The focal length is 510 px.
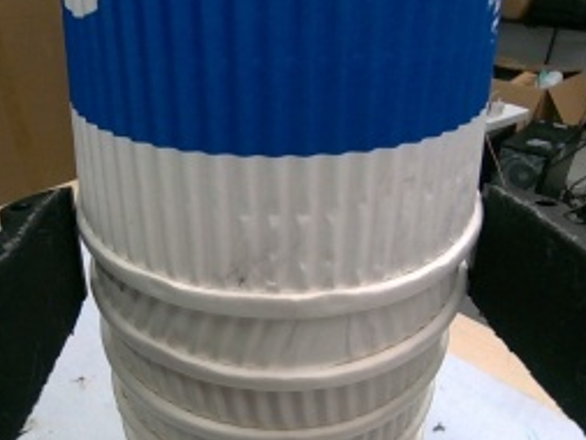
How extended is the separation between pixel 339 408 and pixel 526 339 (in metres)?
0.039

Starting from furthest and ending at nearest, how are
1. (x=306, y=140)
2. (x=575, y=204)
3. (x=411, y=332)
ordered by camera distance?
(x=575, y=204)
(x=411, y=332)
(x=306, y=140)

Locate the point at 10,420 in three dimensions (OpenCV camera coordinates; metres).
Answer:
(-0.043, 0.031, 0.071)

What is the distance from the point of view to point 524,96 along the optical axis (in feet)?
7.712

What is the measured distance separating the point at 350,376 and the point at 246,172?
1.33 inches

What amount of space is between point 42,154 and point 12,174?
0.143 m

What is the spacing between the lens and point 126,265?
0.069m

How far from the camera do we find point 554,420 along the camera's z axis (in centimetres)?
39.0

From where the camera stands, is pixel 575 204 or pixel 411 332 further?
pixel 575 204

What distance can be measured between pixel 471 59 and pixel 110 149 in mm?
47

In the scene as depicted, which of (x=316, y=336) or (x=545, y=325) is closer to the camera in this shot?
(x=316, y=336)

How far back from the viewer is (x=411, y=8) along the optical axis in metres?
0.056

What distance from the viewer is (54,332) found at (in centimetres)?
8.6

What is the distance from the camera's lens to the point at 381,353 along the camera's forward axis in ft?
0.246

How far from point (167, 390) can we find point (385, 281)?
0.126ft

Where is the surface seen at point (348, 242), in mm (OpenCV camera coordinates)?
(7, 3, 64)

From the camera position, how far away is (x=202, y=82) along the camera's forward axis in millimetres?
55

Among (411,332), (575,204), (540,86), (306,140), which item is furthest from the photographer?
(540,86)

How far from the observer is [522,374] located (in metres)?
0.430

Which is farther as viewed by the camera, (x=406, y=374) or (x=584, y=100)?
(x=584, y=100)

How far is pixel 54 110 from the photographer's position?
1.911 metres

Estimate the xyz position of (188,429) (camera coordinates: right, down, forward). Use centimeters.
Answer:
(-1.7, 3.4, 7.8)
